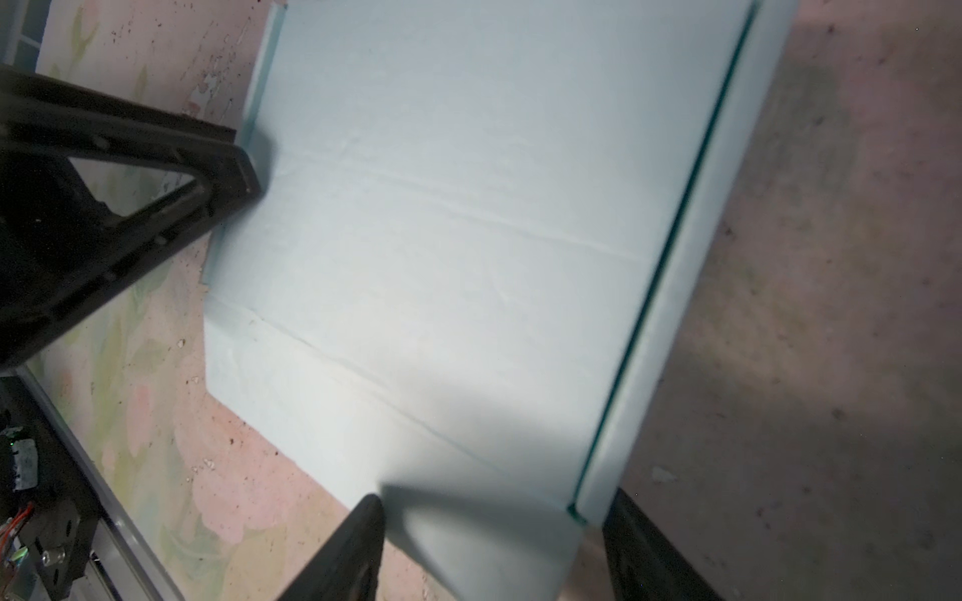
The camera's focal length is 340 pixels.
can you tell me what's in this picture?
a pale, box-like object with flat panels sits by dark gripper fingers over a worn pinkish surface, with a black frame and some wires at the left.

sideways + vertical offset from gripper axis to the box @ (469,208)
left 0.3 centimetres, then up 7.2 centimetres

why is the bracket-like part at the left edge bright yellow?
it's not yellow, it's black

After a 1 centimetre push forward along its pointing axis, is the end effector still shy of the box @ (469,208)? (yes/no)
yes

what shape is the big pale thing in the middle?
it's roughly rectangular, with straight edges and a flat face.

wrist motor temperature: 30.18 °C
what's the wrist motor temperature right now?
the wrist motor is at 30.18 °C.

